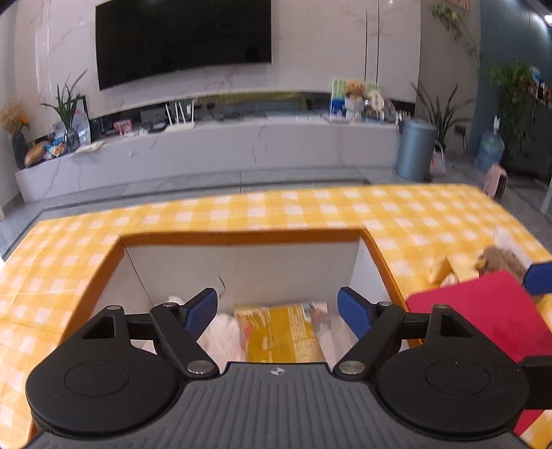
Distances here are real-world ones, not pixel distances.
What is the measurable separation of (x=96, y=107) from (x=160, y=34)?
744mm

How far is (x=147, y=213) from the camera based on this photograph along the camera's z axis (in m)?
0.440

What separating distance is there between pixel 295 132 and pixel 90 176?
57.75 inches

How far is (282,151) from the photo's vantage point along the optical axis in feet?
5.148

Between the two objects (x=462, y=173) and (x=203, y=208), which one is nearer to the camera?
(x=203, y=208)

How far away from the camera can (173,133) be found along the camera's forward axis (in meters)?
1.423

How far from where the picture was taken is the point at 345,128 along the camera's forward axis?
151.9cm

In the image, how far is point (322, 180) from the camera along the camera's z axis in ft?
4.907

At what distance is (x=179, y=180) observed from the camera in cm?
153.2

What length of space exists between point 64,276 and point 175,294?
0.240 m

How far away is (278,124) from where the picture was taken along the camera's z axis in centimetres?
148.0

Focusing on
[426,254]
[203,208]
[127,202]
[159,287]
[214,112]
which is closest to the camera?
[159,287]

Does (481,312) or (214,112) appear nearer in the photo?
(481,312)

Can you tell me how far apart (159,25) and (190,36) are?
0.789 ft

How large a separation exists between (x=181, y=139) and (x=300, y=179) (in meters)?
0.771

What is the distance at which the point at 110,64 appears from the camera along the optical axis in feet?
3.882

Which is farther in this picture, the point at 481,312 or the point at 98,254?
the point at 98,254

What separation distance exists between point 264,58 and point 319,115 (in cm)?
56.5

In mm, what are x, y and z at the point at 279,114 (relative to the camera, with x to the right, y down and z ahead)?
(18, -806, 1657)

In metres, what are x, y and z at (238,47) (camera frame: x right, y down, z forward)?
(-0.241, -1.129, 1.284)

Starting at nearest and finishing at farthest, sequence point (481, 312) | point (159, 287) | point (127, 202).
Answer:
point (481, 312) < point (159, 287) < point (127, 202)

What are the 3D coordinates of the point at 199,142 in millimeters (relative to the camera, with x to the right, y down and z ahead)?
(-481, -547, 1475)

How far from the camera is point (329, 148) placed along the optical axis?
5.201ft
